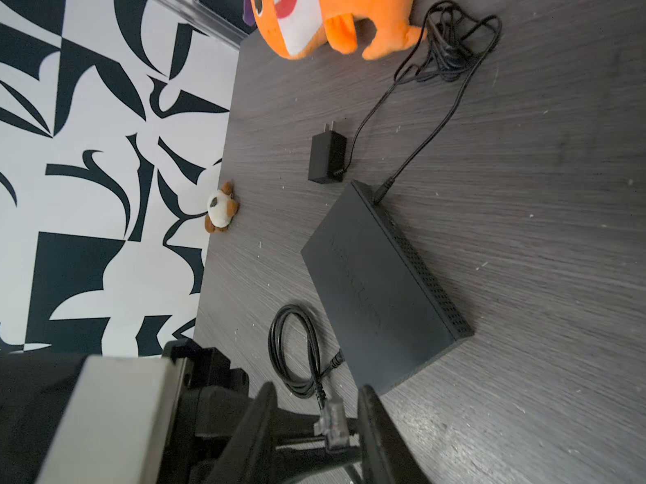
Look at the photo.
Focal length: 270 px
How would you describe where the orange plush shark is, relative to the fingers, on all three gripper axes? Estimate: 0.016 metres to the left, 0.154 metres up and 0.311 metres forward.
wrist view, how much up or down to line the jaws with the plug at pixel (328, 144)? Nudge it 0.041 metres up.
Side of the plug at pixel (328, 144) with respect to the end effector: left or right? It's right for the plug at pixel (328, 144).
